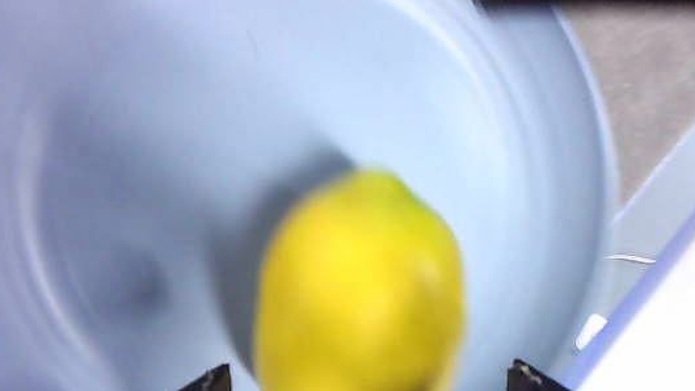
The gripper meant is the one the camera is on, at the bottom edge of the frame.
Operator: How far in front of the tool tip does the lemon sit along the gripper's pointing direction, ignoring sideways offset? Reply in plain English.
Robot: 5.3 centimetres forward.
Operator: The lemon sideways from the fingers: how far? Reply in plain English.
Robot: Best guess: 0.7 centimetres left.
